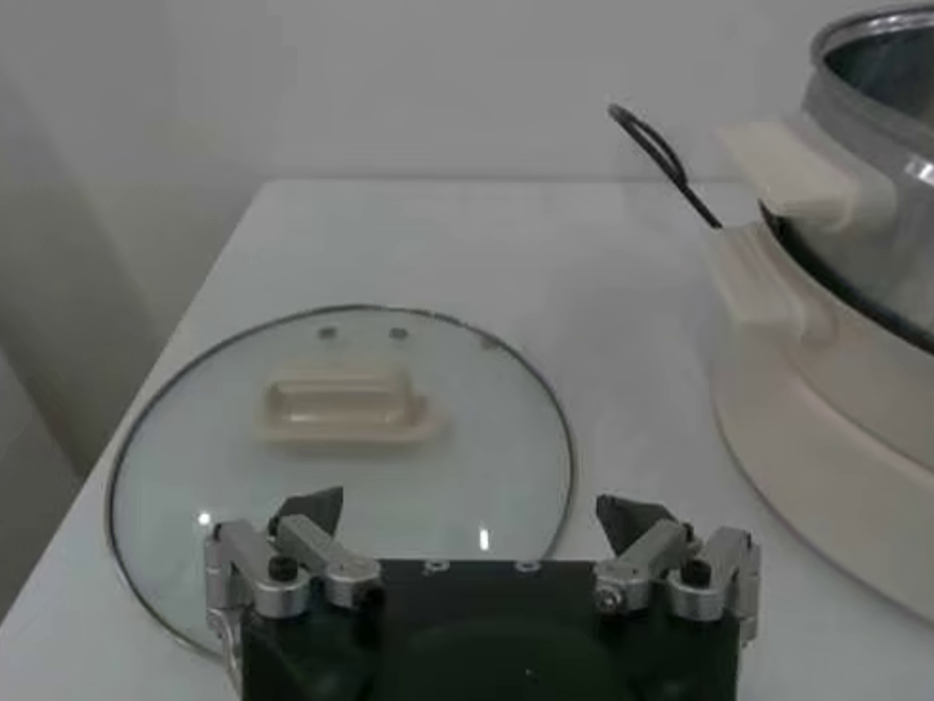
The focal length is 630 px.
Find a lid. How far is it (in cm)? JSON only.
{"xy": [368, 400], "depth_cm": 36.2}
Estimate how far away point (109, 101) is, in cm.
62.3
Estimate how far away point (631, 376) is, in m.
0.439
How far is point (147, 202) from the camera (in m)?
0.691
